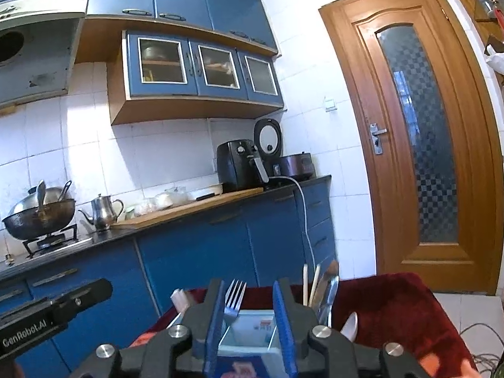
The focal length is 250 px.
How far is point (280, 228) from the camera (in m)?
1.191
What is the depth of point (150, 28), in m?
0.844
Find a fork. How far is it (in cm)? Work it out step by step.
Position in the image: (234, 295)
Endpoints: (226, 324), (239, 280)
Apparent size = √((239 − 226)² + (324 − 280)²) = 46 px
True size ≈ 5.9 cm
Depth = focal length × true size / apparent size = 250 × 5.9 / 46 = 32.1 cm
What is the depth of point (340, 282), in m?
0.513
